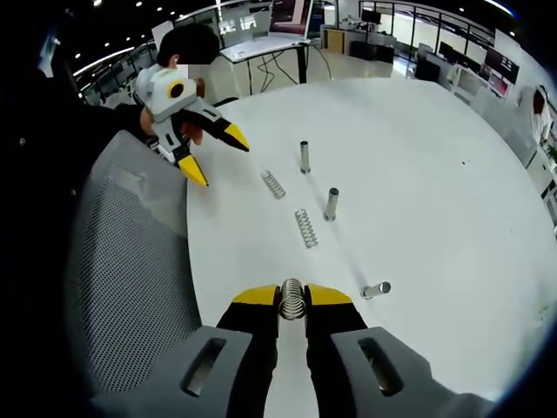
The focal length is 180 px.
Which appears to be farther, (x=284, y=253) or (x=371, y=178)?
(x=371, y=178)

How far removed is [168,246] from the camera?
246mm

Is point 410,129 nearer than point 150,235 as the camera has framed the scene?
No

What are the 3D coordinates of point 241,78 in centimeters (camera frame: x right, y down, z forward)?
(-71.8, -210.8, 246.3)

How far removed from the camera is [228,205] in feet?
0.920

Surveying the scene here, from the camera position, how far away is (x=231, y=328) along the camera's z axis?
0.061 m

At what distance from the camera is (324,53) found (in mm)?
3461

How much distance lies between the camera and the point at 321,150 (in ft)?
1.063

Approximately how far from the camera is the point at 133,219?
204 millimetres

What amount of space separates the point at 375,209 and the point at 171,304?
0.320 metres

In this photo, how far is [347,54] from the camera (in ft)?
10.975

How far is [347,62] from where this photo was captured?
2965 millimetres

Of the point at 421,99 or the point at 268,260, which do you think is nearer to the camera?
the point at 268,260

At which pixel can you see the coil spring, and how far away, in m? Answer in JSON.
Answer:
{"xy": [291, 299], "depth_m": 0.106}

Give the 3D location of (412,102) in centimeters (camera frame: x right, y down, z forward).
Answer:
(42.7, -34.7, 43.2)

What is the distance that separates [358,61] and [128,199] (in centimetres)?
484.2

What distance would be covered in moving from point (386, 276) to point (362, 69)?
4047 millimetres

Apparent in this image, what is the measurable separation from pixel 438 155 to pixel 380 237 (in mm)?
273
